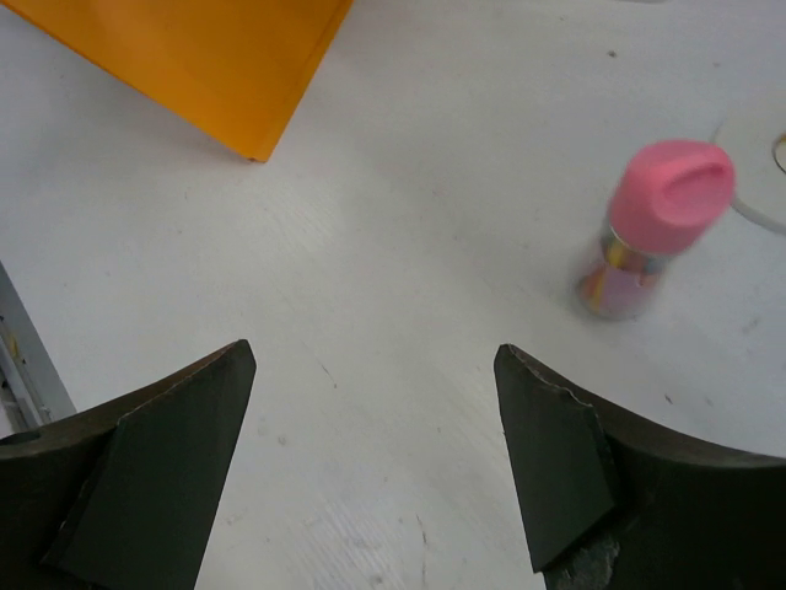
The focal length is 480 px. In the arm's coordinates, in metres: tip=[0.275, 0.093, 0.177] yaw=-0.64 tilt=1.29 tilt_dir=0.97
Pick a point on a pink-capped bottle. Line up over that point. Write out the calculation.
Pink-capped bottle: pixel (676, 189)
Spot straight below the gripper: (417, 429)
Gap right in the image ≈ 0.115 m
Gap up in the image ≈ 0.072 m
Image right, in the arm's axes = (cos(yaw), sin(yaw)) = (cos(-0.64), sin(-0.64)) = (0.802, -0.597)
Image up, in the arm's axes = (-sin(yaw), cos(yaw)) = (0.597, 0.802)
Move = gap right · image right + gap up · image up = 0.115 · (0.802, -0.597) + 0.072 · (0.597, 0.802) = (0.135, -0.011) m
New position = tip + move = (0.275, 0.093) + (0.135, -0.011) = (0.410, 0.082) m
Distance to move = √(0.135² + (-0.011)²) = 0.135 m
Lined up already (within 0.02 m)? 0.135 ≥ 0.02, so no
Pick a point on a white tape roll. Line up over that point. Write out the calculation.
White tape roll: pixel (752, 135)
Spot straight below the gripper: (417, 429)
Gap right in the image ≈ 0.230 m
Gap up in the image ≈ 0.186 m
Image right, in the arm's axes = (cos(yaw), sin(yaw)) = (cos(-0.64), sin(-0.64)) = (0.802, -0.597)
Image up, in the arm's axes = (-sin(yaw), cos(yaw)) = (0.597, 0.802)
Move = gap right · image right + gap up · image up = 0.230 · (0.802, -0.597) + 0.186 · (0.597, 0.802) = (0.296, 0.012) m
New position = tip + move = (0.275, 0.093) + (0.296, 0.012) = (0.571, 0.105) m
Distance to move = √(0.296² + 0.012²) = 0.296 m
Lined up already (within 0.02 m)? 0.296 ≥ 0.02, so no
